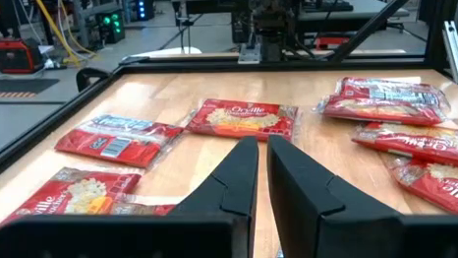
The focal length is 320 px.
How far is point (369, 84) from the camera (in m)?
0.600
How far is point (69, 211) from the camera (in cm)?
31.7
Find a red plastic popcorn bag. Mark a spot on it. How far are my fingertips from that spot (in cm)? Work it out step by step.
Where the fingertips would meet: pixel (263, 156), depth: about 11.0 cm
Red plastic popcorn bag: pixel (225, 117), depth: about 50.2 cm
Forward = object depth - fingertip depth = 50.2 - 11.0 = 39.2 cm
Right of the fingertips: about -2.3 cm
Down from the fingertips: about 0.8 cm
Distance = sqrt(forward^2 + right^2 + down^2) = sqrt(39.2^2 + (-2.3)^2 + 0.8^2) = 39.3 cm
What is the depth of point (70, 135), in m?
0.475
